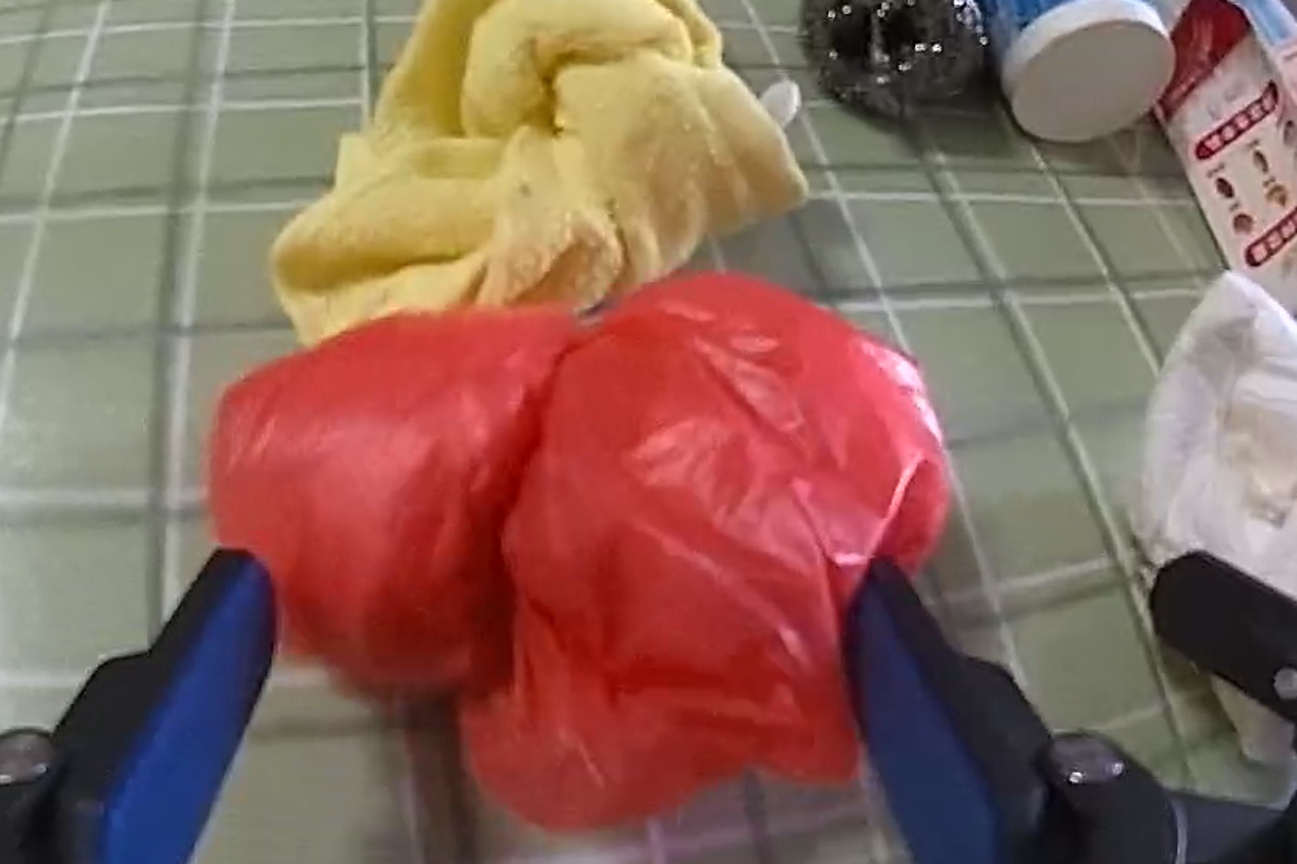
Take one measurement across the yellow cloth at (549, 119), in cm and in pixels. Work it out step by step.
Physical size ≈ 9.3 cm
Edges: (270, 266), (716, 32)
Size in the image = √((716 − 270)² + (266 − 32)²) = 504 px
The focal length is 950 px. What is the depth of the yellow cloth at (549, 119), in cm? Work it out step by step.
Distance = focal length × physical size ÷ size in the image = 950 × 9.3 ÷ 504 = 17.5 cm
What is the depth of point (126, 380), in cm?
15.9
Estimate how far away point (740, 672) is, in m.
0.10
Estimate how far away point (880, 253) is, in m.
0.20
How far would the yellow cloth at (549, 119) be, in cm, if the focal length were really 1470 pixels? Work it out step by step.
Distance = focal length × physical size ÷ size in the image = 1470 × 9.3 ÷ 504 = 27.1 cm
